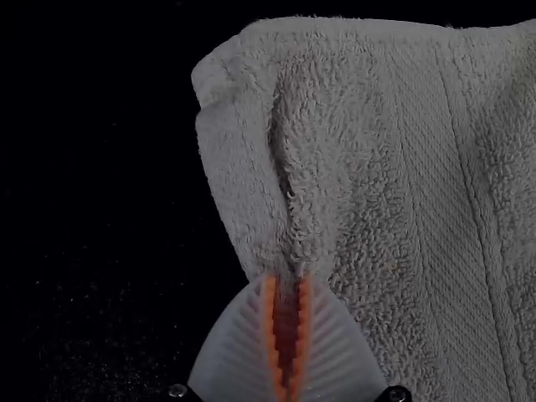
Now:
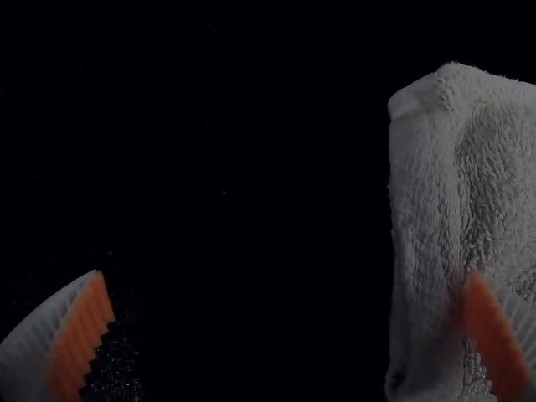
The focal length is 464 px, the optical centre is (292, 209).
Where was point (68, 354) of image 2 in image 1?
on the gripper
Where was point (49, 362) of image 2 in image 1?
on the gripper
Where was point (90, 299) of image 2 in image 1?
on the gripper
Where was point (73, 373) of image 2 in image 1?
on the gripper
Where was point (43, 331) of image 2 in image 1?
on the gripper
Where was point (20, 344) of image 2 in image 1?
on the gripper
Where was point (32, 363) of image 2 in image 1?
on the gripper
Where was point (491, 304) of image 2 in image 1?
on the gripper
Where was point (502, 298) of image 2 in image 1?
on the gripper
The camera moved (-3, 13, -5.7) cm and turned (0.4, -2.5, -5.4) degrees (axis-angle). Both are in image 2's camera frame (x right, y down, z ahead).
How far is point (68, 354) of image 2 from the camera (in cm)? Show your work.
Same point in image 1: it moves with the camera, so can't triangulate
Estimated depth ≈ 8.8 cm
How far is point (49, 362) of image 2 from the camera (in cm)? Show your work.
Same point in image 1: it moves with the camera, so can't triangulate
Estimated depth ≈ 7.9 cm
